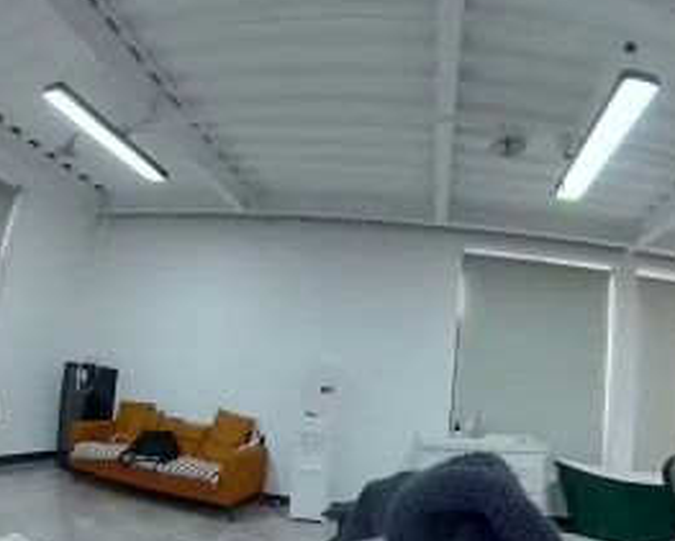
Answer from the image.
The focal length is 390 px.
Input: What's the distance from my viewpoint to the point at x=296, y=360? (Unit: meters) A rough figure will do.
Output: 3.49 meters.
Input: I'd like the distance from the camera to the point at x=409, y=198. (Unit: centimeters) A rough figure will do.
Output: 354 centimeters.
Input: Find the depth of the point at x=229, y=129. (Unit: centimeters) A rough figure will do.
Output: 297 centimeters.
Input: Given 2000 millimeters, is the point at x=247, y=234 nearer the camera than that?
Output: No.
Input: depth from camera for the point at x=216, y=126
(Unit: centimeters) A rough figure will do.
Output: 296 centimeters.
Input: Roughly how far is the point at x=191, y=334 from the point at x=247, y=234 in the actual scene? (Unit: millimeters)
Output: 1093 millimeters.
